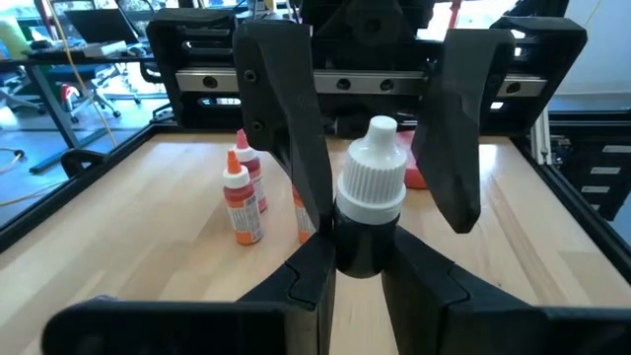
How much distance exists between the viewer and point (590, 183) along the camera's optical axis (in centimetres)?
60.4

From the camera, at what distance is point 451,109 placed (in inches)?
4.57

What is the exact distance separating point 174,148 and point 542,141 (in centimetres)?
65.7

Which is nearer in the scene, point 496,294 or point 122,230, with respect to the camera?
point 496,294

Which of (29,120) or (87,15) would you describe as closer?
(87,15)

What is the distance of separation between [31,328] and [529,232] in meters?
0.54

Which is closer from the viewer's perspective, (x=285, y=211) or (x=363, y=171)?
(x=363, y=171)

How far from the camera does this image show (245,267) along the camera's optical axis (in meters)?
0.36

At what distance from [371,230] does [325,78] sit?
8.6cm

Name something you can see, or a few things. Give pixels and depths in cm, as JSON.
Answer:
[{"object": "small dropper bottle", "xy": [367, 213], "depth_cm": 8.3}]

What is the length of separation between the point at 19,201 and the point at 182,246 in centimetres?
238.7

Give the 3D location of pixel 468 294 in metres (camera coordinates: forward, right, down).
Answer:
(0.060, 0.028, 0.021)

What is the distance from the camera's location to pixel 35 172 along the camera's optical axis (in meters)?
2.40

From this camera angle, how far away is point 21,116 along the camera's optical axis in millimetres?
3478

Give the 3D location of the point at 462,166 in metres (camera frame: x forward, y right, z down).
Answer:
(0.101, 0.046, -0.005)

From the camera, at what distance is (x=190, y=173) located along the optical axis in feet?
1.78

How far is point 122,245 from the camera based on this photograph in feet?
1.31

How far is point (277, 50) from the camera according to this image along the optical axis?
0.397 feet
